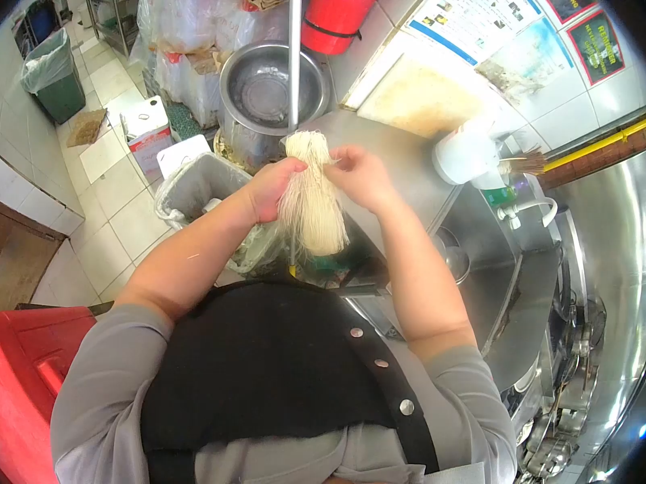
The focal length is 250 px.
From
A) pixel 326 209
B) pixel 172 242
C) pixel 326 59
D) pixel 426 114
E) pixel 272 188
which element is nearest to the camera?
pixel 172 242

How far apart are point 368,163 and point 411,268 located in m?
0.162

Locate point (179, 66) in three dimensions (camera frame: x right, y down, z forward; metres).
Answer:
(-0.566, -0.725, 0.694)

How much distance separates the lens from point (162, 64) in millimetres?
719

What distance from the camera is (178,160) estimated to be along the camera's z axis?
2.882 feet

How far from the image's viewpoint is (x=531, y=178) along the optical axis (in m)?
0.647

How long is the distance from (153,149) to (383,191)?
116.6 cm

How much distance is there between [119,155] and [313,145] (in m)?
1.429

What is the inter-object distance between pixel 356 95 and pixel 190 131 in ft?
2.672

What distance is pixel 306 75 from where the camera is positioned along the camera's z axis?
609mm

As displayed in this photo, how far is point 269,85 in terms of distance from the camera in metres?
0.646

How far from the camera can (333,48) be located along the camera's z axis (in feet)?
1.576

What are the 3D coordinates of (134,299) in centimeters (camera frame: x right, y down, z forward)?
(-21.6, 6.6, 22.0)

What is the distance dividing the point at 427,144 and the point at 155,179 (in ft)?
4.375

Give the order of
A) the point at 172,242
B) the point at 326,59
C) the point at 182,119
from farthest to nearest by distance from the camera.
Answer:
the point at 182,119, the point at 326,59, the point at 172,242

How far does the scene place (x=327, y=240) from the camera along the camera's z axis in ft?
1.339

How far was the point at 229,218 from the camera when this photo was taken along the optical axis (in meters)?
0.318

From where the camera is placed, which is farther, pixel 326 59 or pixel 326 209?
pixel 326 59

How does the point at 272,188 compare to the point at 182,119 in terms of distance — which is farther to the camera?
the point at 182,119

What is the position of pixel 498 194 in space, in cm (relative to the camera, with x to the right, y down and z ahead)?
(66.4, -18.3, 75.5)

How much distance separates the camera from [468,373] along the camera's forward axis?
0.725 ft

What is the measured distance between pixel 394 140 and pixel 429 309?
0.533 m
